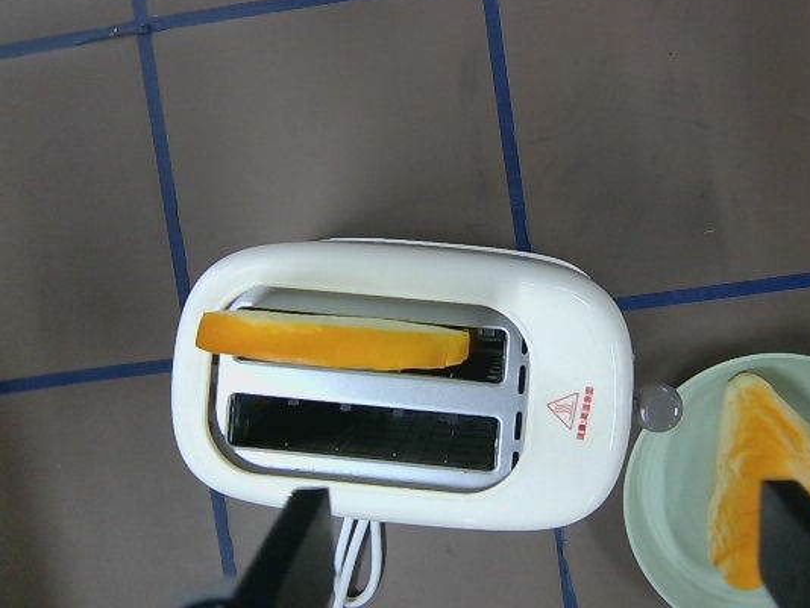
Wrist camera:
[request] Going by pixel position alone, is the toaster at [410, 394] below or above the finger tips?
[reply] above
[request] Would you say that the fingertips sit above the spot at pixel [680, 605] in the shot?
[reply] yes
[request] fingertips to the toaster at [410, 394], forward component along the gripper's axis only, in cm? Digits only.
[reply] 17.2
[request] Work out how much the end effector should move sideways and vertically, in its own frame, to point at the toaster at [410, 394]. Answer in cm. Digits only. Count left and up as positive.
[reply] (5.0, -3.3)
